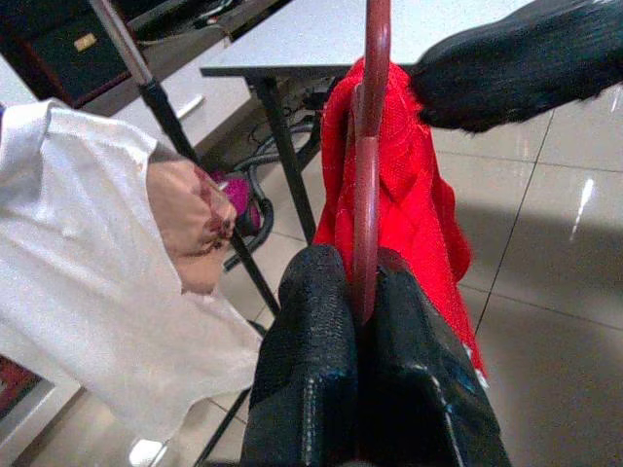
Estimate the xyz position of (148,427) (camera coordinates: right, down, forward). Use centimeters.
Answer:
(-27.7, 32.0, 65.7)

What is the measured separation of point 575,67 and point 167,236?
1.366ft

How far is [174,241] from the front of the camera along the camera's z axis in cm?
45.0

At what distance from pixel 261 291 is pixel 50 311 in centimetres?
40.3

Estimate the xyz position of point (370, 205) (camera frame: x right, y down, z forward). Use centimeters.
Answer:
(1.0, -0.5, 6.9)

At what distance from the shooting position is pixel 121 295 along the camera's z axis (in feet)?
1.634

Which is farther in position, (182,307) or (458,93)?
(182,307)

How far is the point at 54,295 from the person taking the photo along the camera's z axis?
463mm

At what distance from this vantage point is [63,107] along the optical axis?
35.2cm

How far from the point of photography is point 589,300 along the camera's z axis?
916mm

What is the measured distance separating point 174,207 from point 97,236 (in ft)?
0.316

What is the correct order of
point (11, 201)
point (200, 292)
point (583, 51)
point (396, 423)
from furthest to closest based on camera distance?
1. point (200, 292)
2. point (11, 201)
3. point (583, 51)
4. point (396, 423)

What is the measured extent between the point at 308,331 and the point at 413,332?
0.66 inches

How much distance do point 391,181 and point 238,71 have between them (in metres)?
0.524

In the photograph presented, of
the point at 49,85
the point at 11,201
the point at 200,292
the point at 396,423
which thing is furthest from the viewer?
the point at 49,85

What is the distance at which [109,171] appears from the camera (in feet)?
1.274

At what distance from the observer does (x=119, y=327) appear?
0.527 meters

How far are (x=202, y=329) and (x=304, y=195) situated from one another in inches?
13.65

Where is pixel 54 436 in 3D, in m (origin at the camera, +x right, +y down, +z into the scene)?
(-0.681, 0.524, 1.033)

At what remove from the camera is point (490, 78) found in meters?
0.118

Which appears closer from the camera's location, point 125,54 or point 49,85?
point 125,54

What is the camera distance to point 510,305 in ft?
3.166
